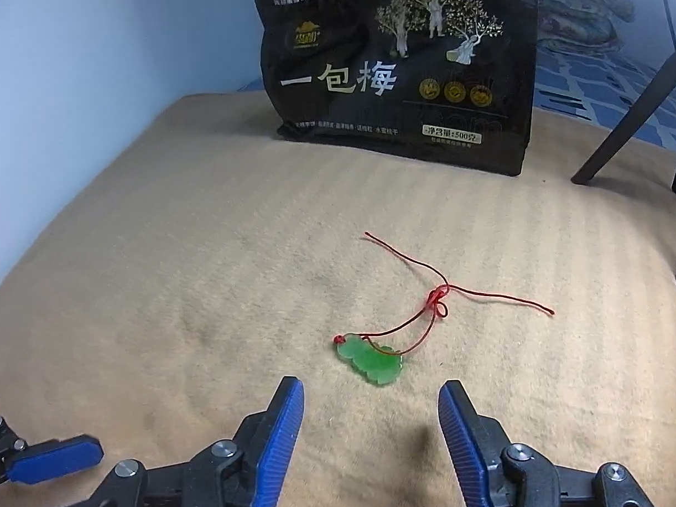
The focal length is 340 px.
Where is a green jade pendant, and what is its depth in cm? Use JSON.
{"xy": [380, 369], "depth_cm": 14.9}
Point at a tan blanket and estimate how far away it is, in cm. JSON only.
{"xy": [205, 272], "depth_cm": 20.2}
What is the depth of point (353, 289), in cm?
17.9
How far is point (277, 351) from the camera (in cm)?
16.1
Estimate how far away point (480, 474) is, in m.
0.072
